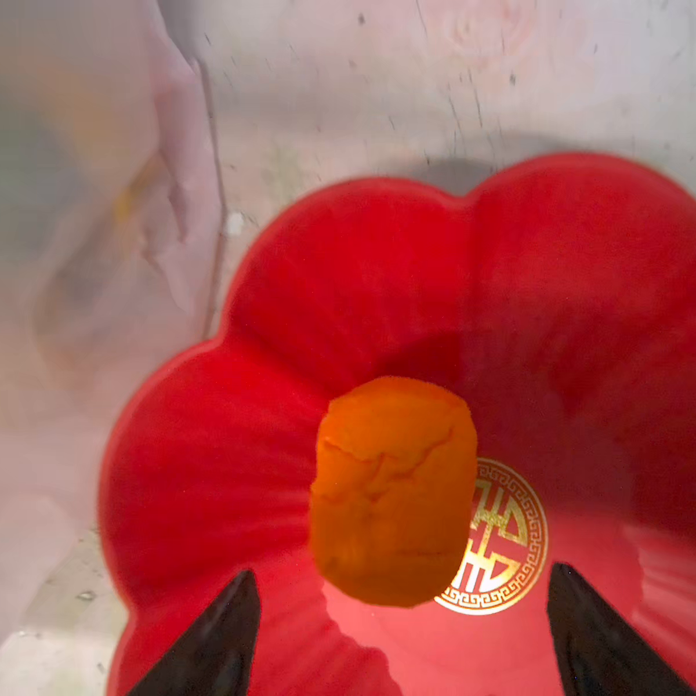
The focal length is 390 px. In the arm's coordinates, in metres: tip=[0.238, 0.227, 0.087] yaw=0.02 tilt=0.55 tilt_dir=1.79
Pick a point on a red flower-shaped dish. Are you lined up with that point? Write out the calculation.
Red flower-shaped dish: pixel (677, 392)
Going straight down, the gripper lands at: (398, 568)
Error right in the picture ~ 0.097 m
Error up in the picture ~ 0.043 m
Picture right, in the arm's axes = (cos(yaw), sin(yaw)) = (cos(0.02), sin(0.02)) = (1.000, 0.020)
Picture up, in the arm's axes = (-sin(yaw), cos(yaw)) = (-0.020, 1.000)
Move = error right * picture right + error up * picture up = 0.097 * (1.000, 0.020) + 0.043 * (-0.020, 1.000) = (0.096, 0.045) m
New position = tip + move = (0.238, 0.227) + (0.096, 0.045) = (0.334, 0.272) m
Length of the move = sqrt(0.096**2 + 0.045**2) = 0.106 m
Lined up (within 0.02 m)? 0.106 >= 0.02, so no
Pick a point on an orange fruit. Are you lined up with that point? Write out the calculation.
Orange fruit: pixel (393, 500)
Going straight down, the gripper lands at: (398, 568)
Error right in the picture ~ -0.002 m
Error up in the picture ~ 0.016 m
Picture right, in the arm's axes = (cos(yaw), sin(yaw)) = (cos(0.02), sin(0.02)) = (1.000, 0.020)
Picture up, in the arm's axes = (-sin(yaw), cos(yaw)) = (-0.020, 1.000)
Move = error right * picture right + error up * picture up = -0.002 * (1.000, 0.020) + 0.016 * (-0.020, 1.000) = (-0.002, 0.016) m
New position = tip + move = (0.238, 0.227) + (-0.002, 0.016) = (0.236, 0.243) m
Length of the move = sqrt((-0.002)**2 + 0.016**2) = 0.016 m
Lined up (within 0.02 m)? 0.016 < 0.02, so yes
